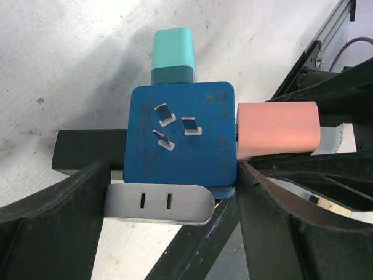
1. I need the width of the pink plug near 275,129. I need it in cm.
around 2.8 cm
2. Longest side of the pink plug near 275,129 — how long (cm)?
around 4.3 cm
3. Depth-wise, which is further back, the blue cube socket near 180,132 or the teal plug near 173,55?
the teal plug
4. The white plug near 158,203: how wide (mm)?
around 18 mm
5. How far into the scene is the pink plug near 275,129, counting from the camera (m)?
around 0.142 m
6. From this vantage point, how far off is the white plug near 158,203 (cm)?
around 12.4 cm
